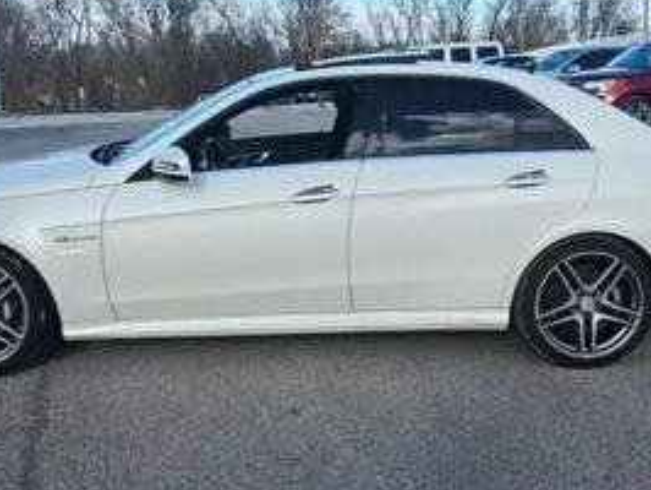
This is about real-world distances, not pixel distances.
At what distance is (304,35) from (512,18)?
1693 cm

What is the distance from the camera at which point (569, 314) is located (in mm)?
4092

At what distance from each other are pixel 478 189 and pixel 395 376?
1033 millimetres

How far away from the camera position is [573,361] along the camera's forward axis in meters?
4.07

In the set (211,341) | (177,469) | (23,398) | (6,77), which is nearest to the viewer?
(177,469)

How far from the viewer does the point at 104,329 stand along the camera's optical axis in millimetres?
4126

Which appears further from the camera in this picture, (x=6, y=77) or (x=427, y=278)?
(x=6, y=77)

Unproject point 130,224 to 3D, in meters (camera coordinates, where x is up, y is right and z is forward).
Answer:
(0.10, -0.96, 3.99)

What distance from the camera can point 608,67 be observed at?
575 inches

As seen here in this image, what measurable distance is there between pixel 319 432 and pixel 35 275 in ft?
5.58

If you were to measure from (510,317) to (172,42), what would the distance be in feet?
199

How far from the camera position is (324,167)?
13.3ft

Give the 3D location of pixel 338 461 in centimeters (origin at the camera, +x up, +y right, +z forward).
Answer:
(-88, 6, 319)

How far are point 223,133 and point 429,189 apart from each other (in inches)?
47.1

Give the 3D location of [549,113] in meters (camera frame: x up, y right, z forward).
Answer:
(0.69, 1.18, 4.17)

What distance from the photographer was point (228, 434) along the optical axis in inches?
136

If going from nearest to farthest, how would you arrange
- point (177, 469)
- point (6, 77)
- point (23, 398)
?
point (177, 469), point (23, 398), point (6, 77)

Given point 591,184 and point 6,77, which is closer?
point 591,184

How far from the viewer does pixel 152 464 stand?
10.6 feet

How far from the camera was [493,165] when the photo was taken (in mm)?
4050

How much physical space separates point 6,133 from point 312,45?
30.5 m

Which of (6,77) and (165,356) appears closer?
(165,356)

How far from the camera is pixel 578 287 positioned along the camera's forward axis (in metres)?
4.09
